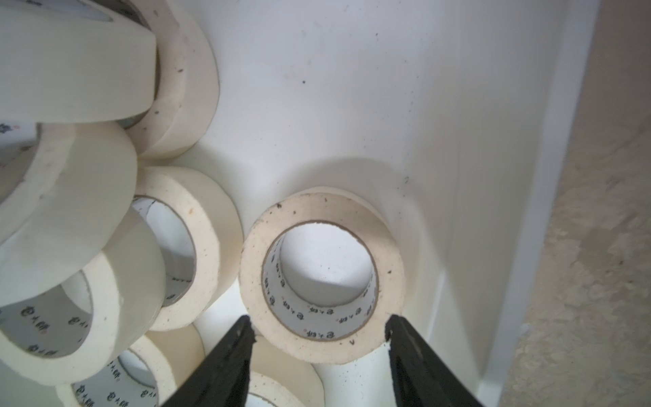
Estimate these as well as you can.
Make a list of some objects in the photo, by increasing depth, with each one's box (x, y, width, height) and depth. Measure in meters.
masking tape roll: [98, 0, 121, 159]; 0.151 m
masking tape roll: [134, 167, 109, 164]; 0.161 m
masking tape roll: [239, 187, 167, 177]; 0.165 m
masking tape roll: [248, 336, 77, 71]; 0.175 m
masking tape roll: [0, 209, 165, 176]; 0.182 m
masking tape roll: [56, 325, 148, 82]; 0.183 m

